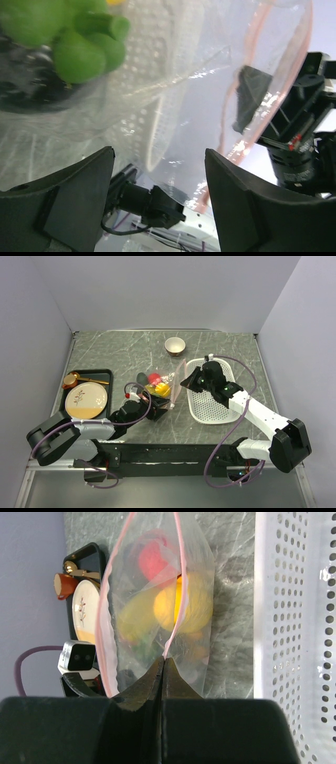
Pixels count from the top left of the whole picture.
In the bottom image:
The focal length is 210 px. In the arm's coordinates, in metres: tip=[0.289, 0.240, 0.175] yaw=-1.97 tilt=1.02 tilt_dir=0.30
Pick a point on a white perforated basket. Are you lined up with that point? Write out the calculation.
White perforated basket: pixel (294, 628)
Spot straight below the gripper: (260, 638)
Gap right in the image ≈ 0.044 m
Gap up in the image ≈ 0.019 m
Image right, in the arm's axes = (cos(yaw), sin(yaw)) = (cos(-1.97), sin(-1.97)) = (-0.389, -0.921)
Image up, in the arm's axes = (-sin(yaw), cos(yaw)) = (0.921, -0.389)
Move = gap right × image right + gap up × image up = 0.044 × (-0.389, -0.921) + 0.019 × (0.921, -0.389) = (0.000, -0.048) m
New position = tip + move = (0.289, 0.240) + (0.000, -0.048) = (0.289, 0.192) m
Length of the move = √(0.000² + (-0.048)²) = 0.048 m
Lined up (within 0.02 m)? 0.048 ≥ 0.02, so no
